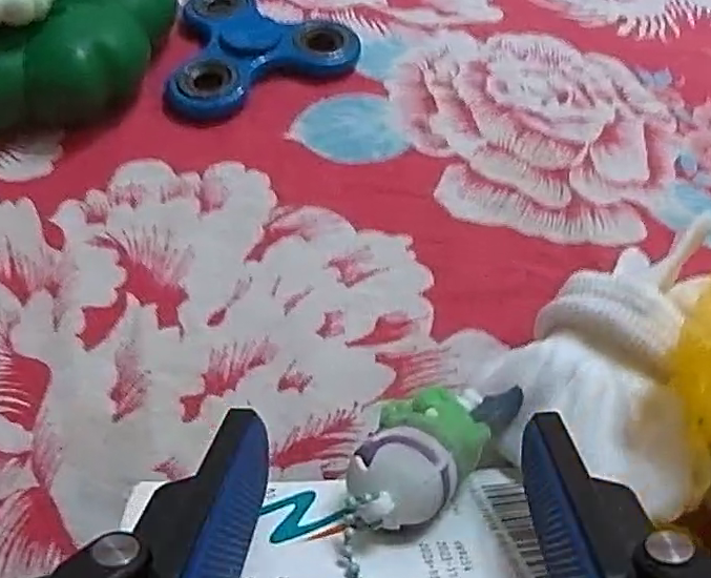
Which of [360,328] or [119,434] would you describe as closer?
[119,434]

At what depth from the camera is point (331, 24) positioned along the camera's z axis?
0.225 metres

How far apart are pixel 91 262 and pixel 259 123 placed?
0.072m

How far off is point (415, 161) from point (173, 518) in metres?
0.146

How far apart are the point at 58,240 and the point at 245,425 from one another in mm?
97

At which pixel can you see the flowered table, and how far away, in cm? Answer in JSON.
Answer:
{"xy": [202, 239], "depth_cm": 17.8}

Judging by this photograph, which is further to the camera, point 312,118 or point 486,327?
point 312,118

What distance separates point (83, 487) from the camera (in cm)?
13.8

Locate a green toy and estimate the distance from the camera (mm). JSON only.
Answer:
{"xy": [44, 49], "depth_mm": 178}

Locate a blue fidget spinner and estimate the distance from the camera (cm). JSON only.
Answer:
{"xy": [254, 55], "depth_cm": 21.2}

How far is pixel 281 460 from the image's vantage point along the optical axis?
148mm

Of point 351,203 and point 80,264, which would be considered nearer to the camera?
point 80,264

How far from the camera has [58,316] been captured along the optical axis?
0.160 meters

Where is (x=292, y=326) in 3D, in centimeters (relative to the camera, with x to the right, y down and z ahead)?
(-1.6, 1.0, 16.7)

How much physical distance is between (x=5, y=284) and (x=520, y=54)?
20.6 cm

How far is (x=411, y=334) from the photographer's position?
0.556ft

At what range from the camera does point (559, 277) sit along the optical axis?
185 millimetres

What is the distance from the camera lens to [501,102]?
0.735ft

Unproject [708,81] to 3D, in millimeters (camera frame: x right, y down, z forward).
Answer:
(163, -96, 256)

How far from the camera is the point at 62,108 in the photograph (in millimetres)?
185
